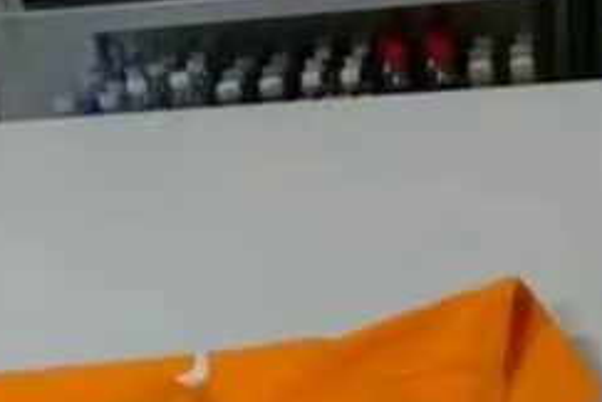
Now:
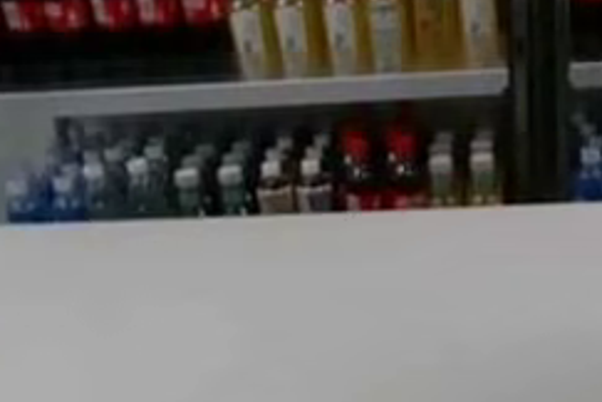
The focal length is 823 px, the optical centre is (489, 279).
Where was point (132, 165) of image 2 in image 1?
[174, 79]
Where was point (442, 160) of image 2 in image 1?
[481, 64]
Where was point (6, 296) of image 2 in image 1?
[68, 178]
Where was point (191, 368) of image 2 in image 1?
[250, 234]
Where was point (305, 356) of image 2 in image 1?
[359, 220]
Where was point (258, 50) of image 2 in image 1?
out of view
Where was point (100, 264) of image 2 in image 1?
[155, 148]
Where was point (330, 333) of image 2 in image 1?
[382, 200]
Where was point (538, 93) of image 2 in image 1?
out of view
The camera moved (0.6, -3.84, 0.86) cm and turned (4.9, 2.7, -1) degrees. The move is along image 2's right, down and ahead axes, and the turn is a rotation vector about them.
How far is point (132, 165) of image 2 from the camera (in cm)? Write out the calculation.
Match in image 1: (174, 79)
Lens distortion: small
Without the rotation = (174, 79) rotated by (-4.9, -2.7, 1) degrees = (138, 143)
Parallax in y = 143 − 165 = -22 px
Pixels from centre = 143 − 279 = -136 px
Depth = (focal length × move down − pixels from centre × move ahead) / parallax = (823 × (-3.84) − (-136) × 0.86) / (-22) = (-3160.32 − (-116.96)) / (-22) = -3043.36 / (-22) = 138.3 cm
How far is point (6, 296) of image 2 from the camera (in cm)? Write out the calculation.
Match in image 1: (68, 178)
Lens distortion: small
Without the rotation = (68, 178) rotated by (-4.9, -2.7, 1) degrees = (22, 239)
Parallax in y = 239 − 296 = -57 px
Pixels from centre = 239 − 279 = -40 px
Depth = (focal length × move down − pixels from centre × move ahead) / parallax = (823 × (-3.84) − (-40) × 0.86) / (-57) = (-3160.32 − (-34.4)) / (-57) = -3125.92 / (-57) = 54.8 cm
